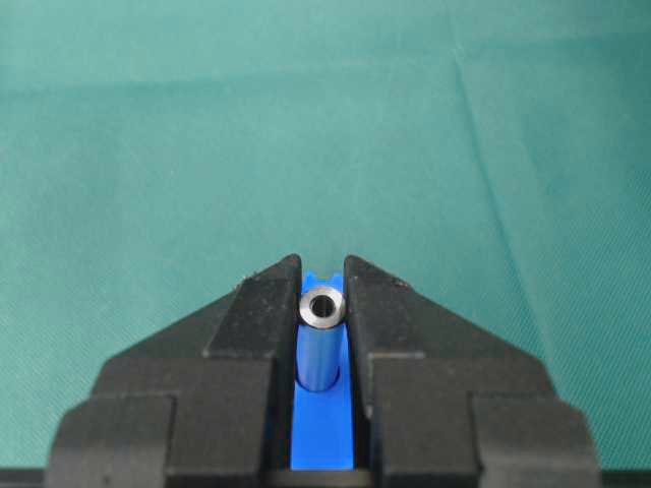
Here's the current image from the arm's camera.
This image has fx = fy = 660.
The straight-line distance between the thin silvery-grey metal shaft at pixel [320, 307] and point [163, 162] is one hundred sixty-five millimetres.
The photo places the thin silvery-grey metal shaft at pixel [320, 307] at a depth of one hundred forty-five millimetres.
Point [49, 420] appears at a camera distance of two hundred thirty-three millimetres.
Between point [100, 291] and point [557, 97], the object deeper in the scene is point [557, 97].
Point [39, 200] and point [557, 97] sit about two hundred thirty-five millimetres from each other.
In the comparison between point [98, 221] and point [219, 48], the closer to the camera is point [98, 221].
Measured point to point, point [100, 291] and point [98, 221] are thirty-two millimetres apart.
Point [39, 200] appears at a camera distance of two hundred seventy-seven millimetres.
